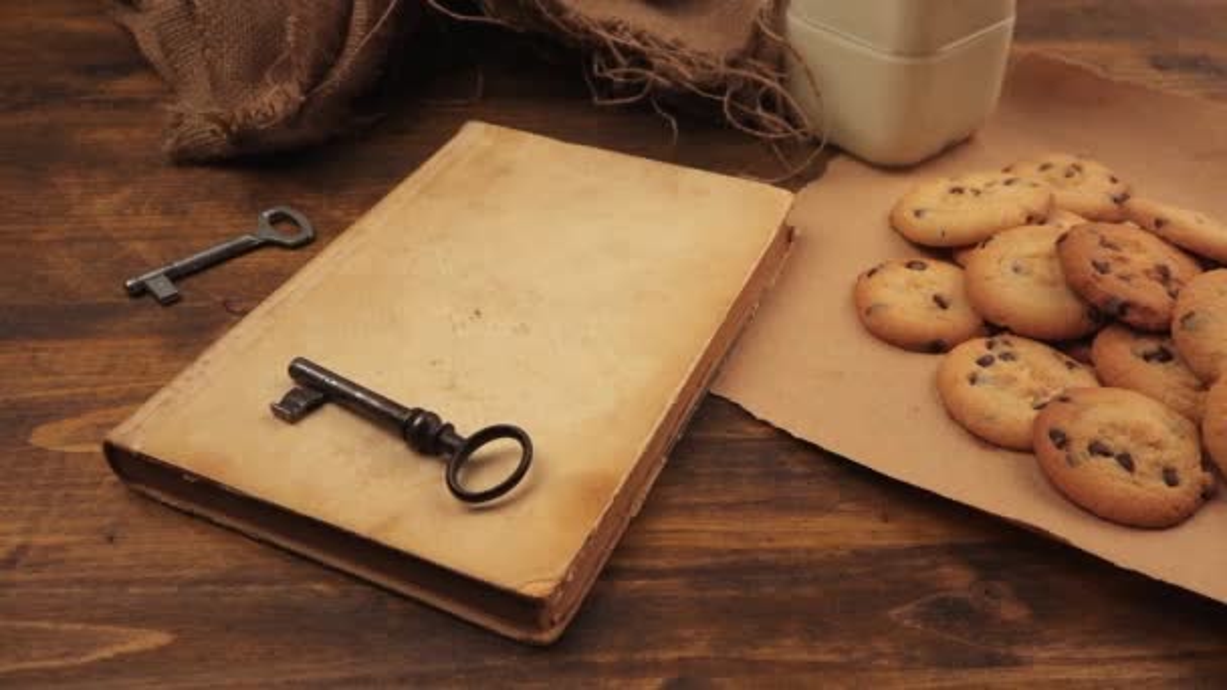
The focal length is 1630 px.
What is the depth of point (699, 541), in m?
0.472
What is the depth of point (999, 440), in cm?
48.9
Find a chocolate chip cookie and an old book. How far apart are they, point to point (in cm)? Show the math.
Chocolate chip cookie: at (1123, 456), depth ~ 46.7 cm
Old book: at (475, 348), depth ~ 51.4 cm
Difference in the image plane ~ 19.2 cm
Depth difference = 51.4 - 46.7 = 4.7 cm
Total distance = sqrt(difference in the image plane**2 + depth difference**2) = sqrt(19.2**2 + 4.7**2) = 19.8 cm
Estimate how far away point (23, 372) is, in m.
0.529
